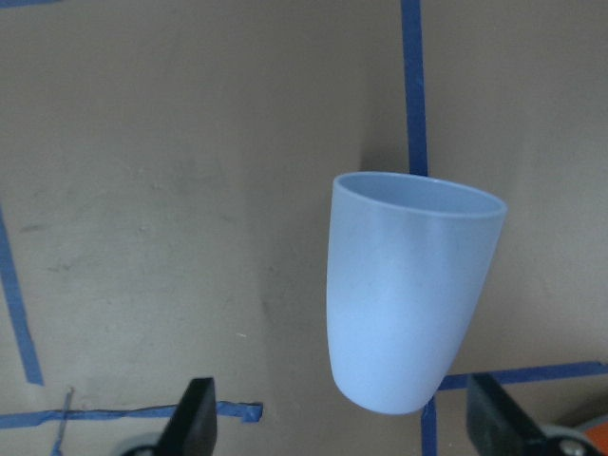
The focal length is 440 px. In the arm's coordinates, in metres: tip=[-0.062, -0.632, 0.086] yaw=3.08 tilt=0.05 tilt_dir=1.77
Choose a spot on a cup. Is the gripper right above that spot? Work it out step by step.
Cup: at (414, 237)
Where the gripper would land: (330, 332)
Gap right in the picture ≈ 0.033 m
Gap up in the picture ≈ 0.050 m
Picture right, in the arm's axes = (cos(yaw), sin(yaw)) = (cos(3.08), sin(3.08)) = (-0.998, 0.062)
Picture up, in the arm's axes = (-sin(yaw), cos(yaw)) = (-0.062, -0.998)
Move = gap right · picture right + gap up · picture up = 0.033 · (-0.998, 0.062) + 0.050 · (-0.062, -0.998) = (-0.036, -0.048) m
Target = tip + move = (-0.062, -0.632) + (-0.036, -0.048) = (-0.098, -0.680) m
Distance to move = √((-0.036)² + (-0.048)²) = 0.060 m
Lined up (within 0.02 m)? 0.060 ≥ 0.02, so no
